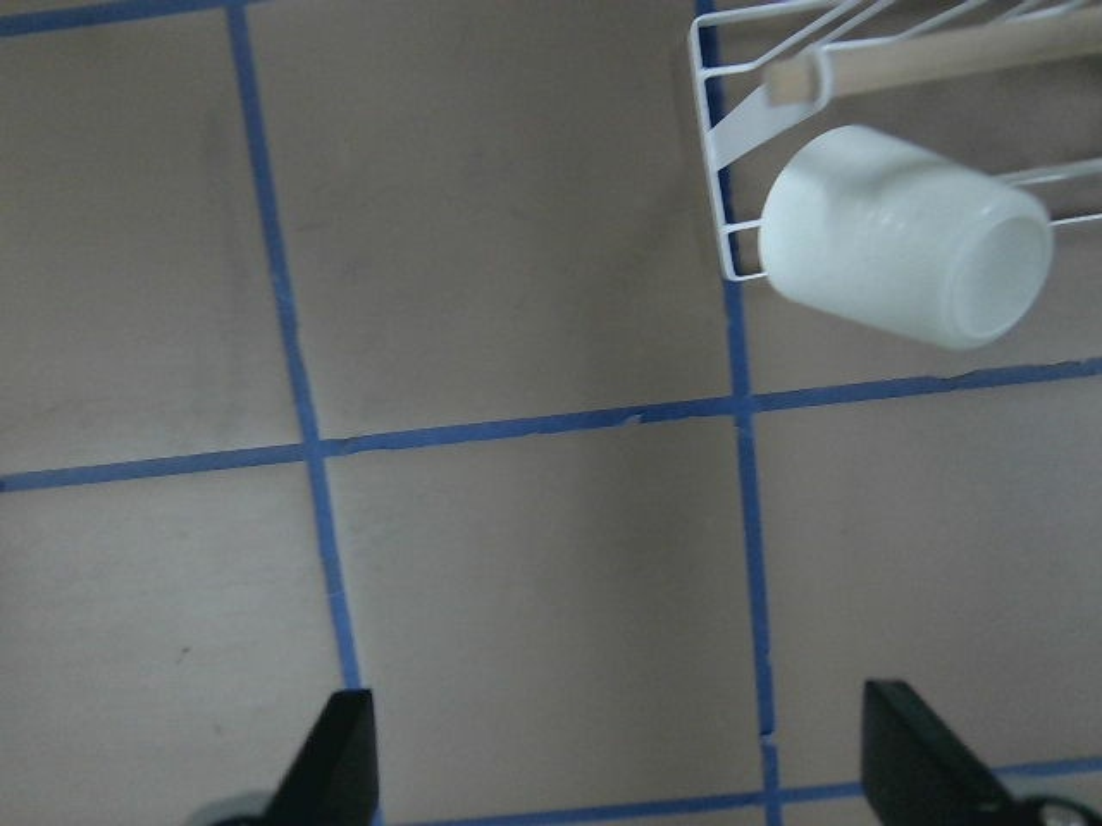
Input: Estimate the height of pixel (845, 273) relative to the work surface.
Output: 13.1 cm
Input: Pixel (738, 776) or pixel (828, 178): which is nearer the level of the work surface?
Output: Pixel (738, 776)
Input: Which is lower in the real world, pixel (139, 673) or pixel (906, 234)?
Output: Pixel (139, 673)
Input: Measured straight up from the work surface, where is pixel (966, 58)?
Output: 17.5 cm
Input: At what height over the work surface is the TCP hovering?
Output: 28.4 cm
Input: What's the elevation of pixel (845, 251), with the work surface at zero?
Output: 13.3 cm
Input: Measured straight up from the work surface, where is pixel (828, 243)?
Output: 12.7 cm
